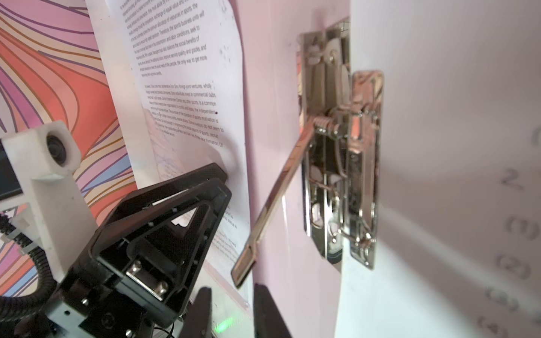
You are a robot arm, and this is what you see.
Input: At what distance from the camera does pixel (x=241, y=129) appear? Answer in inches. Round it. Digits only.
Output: 6
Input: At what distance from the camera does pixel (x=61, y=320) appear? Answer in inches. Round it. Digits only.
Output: 5
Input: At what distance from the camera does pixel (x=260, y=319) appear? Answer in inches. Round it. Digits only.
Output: 3
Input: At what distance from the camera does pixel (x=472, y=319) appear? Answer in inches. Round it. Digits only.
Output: 4
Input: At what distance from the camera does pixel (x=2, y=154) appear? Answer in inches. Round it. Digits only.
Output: 5
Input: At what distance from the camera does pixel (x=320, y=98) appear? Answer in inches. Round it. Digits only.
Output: 4
